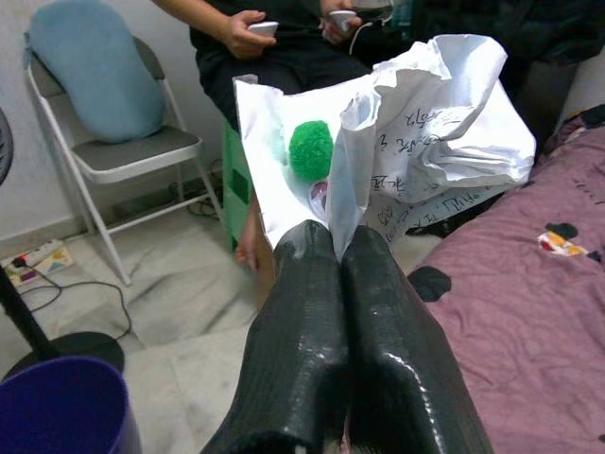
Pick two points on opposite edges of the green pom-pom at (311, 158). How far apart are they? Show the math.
True size ≈ 1.9 cm
Edges: (311, 121), (311, 183)
Size in the image = 183 - 121 = 62 px
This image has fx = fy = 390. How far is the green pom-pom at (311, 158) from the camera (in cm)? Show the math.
Depth = focal length × true size / size in the image = 390 × 1.9 / 62 = 12.0 cm
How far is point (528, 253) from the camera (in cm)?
64.5
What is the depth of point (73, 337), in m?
1.03
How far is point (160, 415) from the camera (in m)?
0.88
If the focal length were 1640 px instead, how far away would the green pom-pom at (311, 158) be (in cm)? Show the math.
Depth = focal length × true size / size in the image = 1640 × 1.9 / 62 = 50.3 cm
